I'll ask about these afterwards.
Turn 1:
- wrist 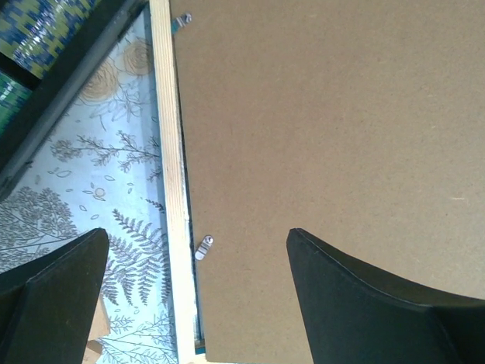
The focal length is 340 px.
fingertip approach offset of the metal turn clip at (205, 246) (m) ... 0.063
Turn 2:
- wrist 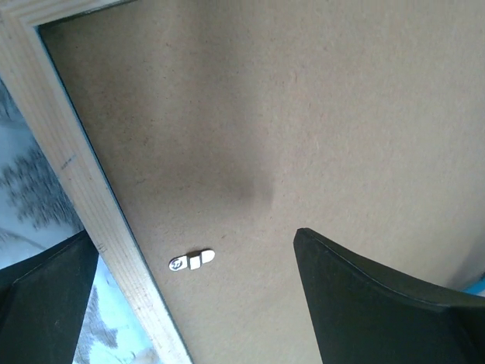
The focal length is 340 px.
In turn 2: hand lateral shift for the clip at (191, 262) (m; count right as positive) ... -0.004
